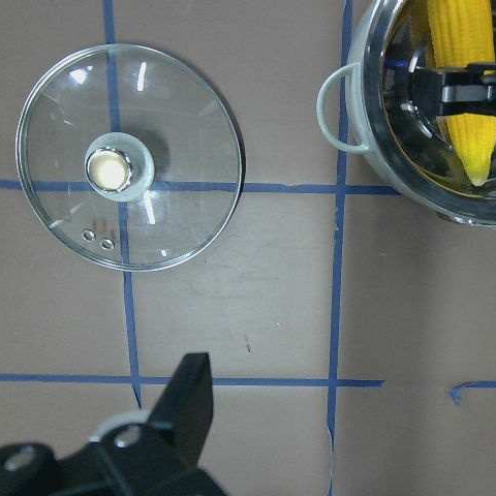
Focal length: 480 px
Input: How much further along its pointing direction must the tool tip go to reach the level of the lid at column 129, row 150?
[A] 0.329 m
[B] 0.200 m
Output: A
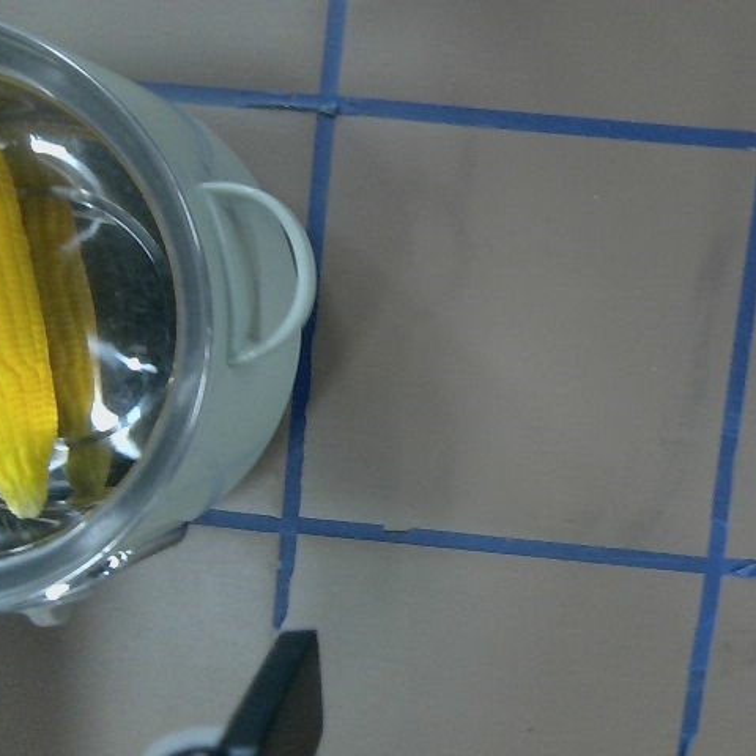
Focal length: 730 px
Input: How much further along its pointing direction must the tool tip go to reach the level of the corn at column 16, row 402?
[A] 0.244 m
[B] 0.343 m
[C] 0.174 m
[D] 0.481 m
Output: C
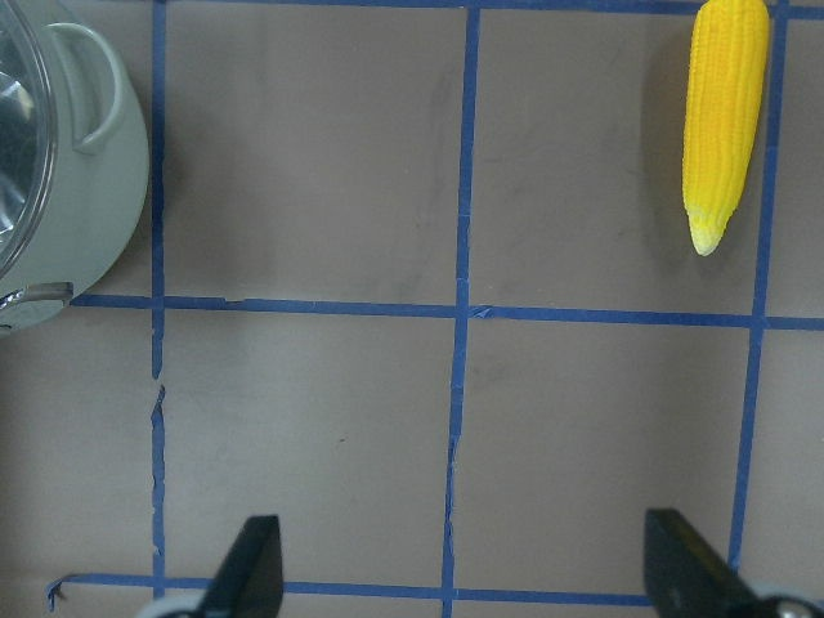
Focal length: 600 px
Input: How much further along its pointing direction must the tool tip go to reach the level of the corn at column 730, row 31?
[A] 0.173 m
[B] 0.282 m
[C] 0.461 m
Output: B
